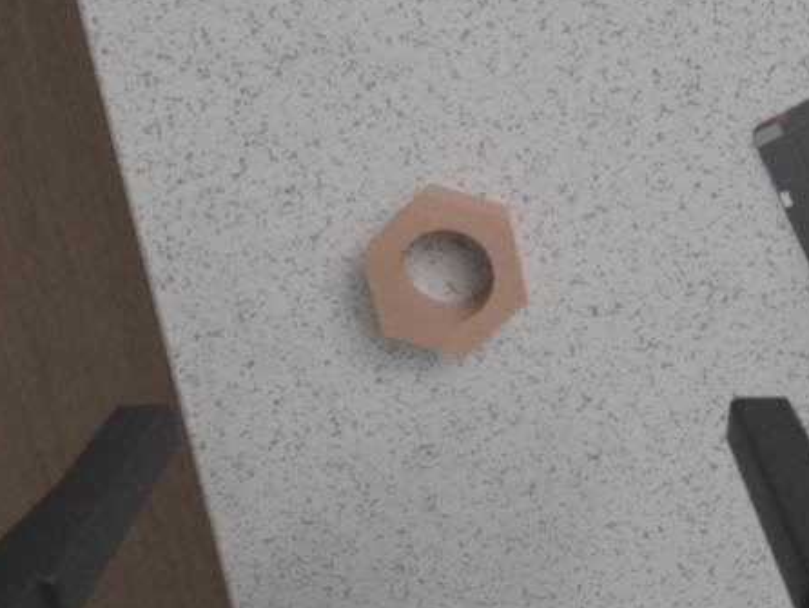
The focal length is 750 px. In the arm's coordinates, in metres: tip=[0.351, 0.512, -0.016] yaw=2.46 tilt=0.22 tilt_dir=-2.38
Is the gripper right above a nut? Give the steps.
Nut: at (428, 313)
Spot straight below the gripper: (466, 292)
Offset right in the picture ≈ -0.008 m
Offset up in the picture ≈ -0.001 m
Picture right, in the arm's axes = (cos(yaw), sin(yaw)) = (cos(2.46), sin(2.46)) = (-0.777, 0.630)
Picture up, in the arm's axes = (-sin(yaw), cos(yaw)) = (-0.630, -0.777)
Move = offset right * picture right + offset up * picture up = -0.008 * (-0.777, 0.630) + (-0.001) * (-0.630, -0.777) = (0.007, -0.004) m
New position = tip + move = (0.351, 0.512) + (0.007, -0.004) = (0.358, 0.508) m
Distance to move = sqrt(0.007^2 + (-0.004)^2) = 0.008 m
Lined up (within 0.02 m)? 0.008 < 0.02, so yes
